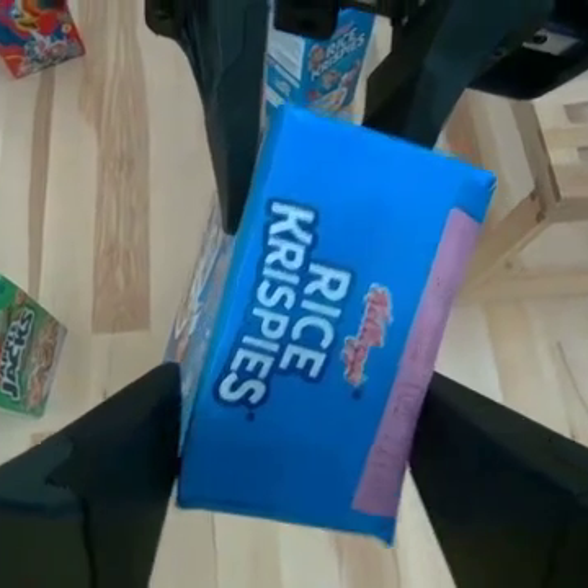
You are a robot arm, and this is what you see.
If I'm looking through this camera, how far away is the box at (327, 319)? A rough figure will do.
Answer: The box at (327, 319) sits about 0.09 m away.
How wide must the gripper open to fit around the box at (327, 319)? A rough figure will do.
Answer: Around 0.04 m, I'd say.
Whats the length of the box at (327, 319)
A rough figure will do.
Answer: Roughly 0.07 m at its longest.
